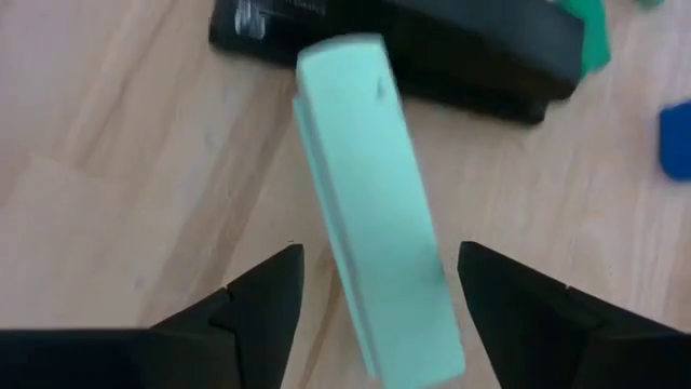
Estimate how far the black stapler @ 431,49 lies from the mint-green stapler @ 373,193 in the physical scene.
Estimated: 6.3 centimeters.

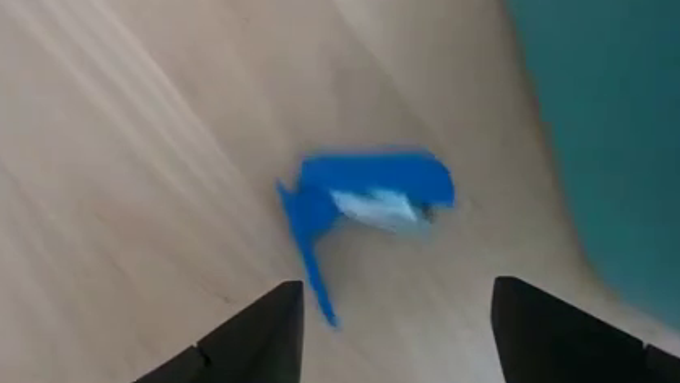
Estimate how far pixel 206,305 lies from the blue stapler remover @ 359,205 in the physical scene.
Estimated: 4.8 centimeters.

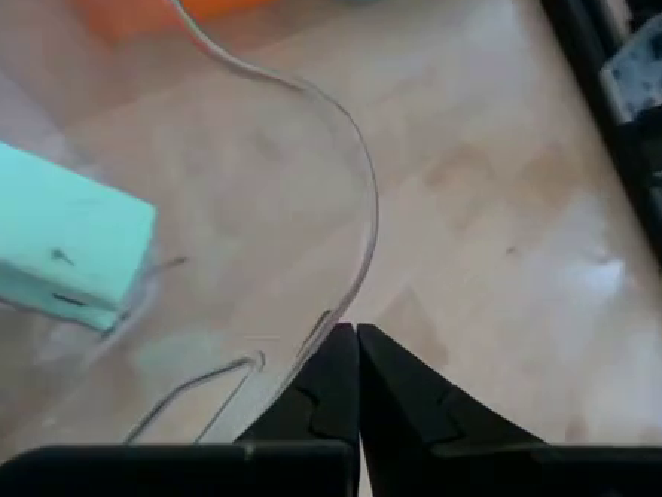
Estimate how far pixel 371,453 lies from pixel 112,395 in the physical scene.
Estimated: 11.1 centimeters.

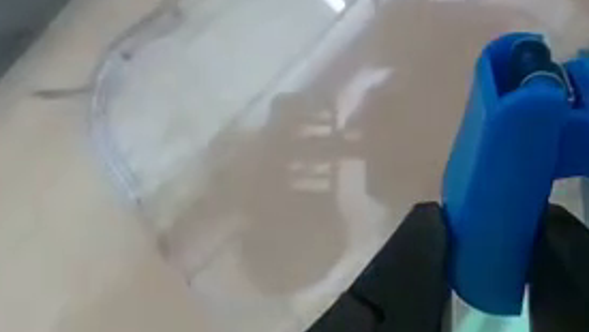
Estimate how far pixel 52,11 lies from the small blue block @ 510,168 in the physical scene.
Estimated: 16.3 centimeters.

